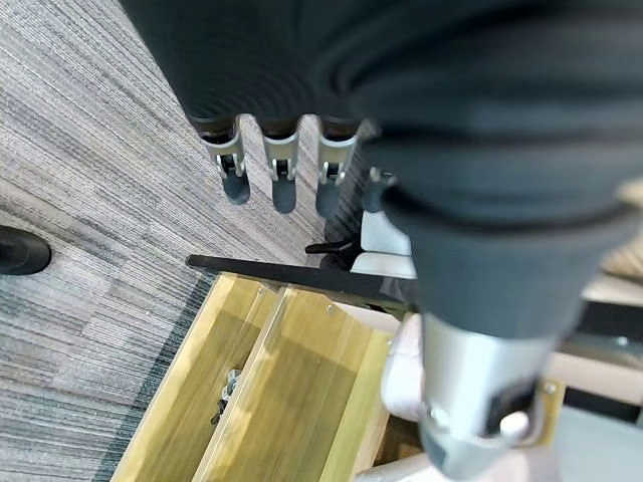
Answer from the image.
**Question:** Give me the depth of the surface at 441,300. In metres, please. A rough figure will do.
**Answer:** About 0.06 metres from the camera.

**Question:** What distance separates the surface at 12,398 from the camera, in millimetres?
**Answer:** Around 436 millimetres.

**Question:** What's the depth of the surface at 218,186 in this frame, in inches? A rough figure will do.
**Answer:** The surface at 218,186 sits about 24 inches away.

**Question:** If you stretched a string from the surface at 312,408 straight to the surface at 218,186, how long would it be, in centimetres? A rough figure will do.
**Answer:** It comes to 44 centimetres.

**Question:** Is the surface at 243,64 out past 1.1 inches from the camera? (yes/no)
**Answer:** Yes.

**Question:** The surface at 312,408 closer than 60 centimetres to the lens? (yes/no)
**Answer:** Yes.

